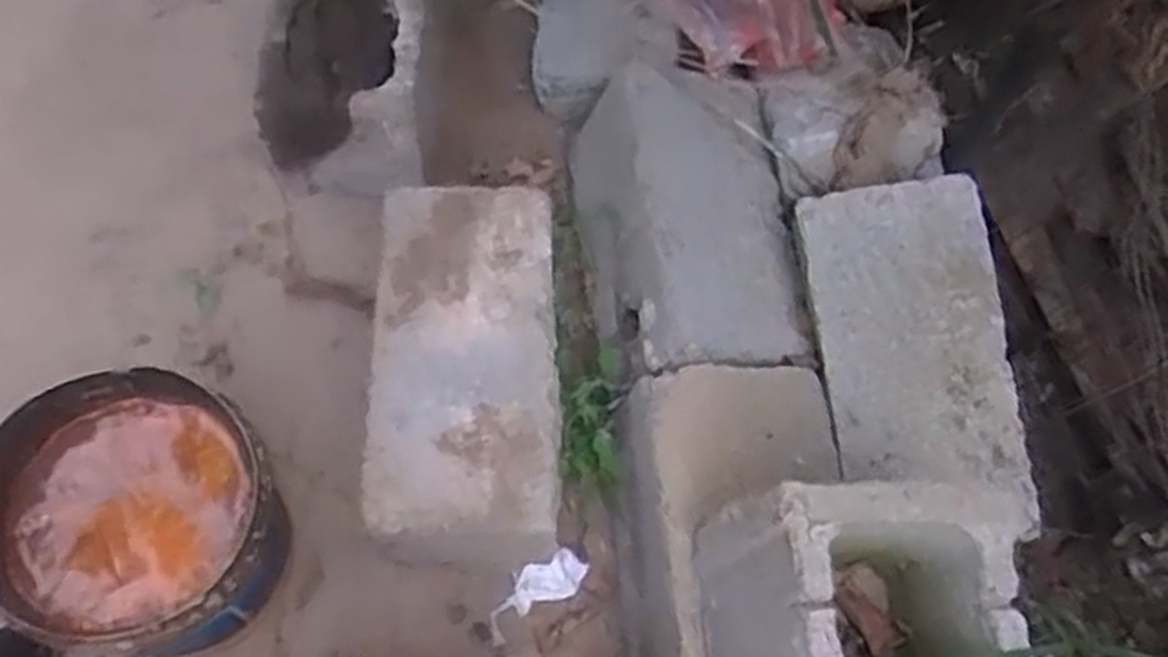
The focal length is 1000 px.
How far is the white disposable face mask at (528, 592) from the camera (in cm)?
111.2
